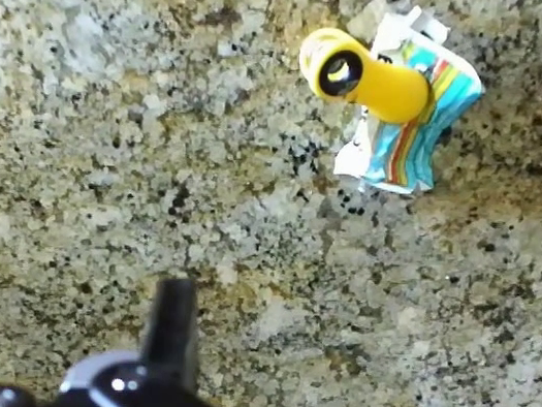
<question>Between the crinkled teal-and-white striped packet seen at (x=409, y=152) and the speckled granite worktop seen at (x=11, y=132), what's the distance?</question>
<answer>About 24 centimeters.</answer>
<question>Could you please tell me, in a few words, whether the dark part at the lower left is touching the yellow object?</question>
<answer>No, it isn't touching it.</answer>
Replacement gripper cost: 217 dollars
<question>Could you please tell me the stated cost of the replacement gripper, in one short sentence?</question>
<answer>The replacement gripper costs 217 dollars.</answer>
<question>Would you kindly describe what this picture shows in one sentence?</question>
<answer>A rounded yellow object with a black-ringed opening and a crumpled teal, white and striped packet are on a speckled stone surface, with a dark, blurry part of what seems to be the gripper at the lower left.</answer>
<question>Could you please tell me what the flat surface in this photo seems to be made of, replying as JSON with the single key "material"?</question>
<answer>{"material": "granite"}</answer>
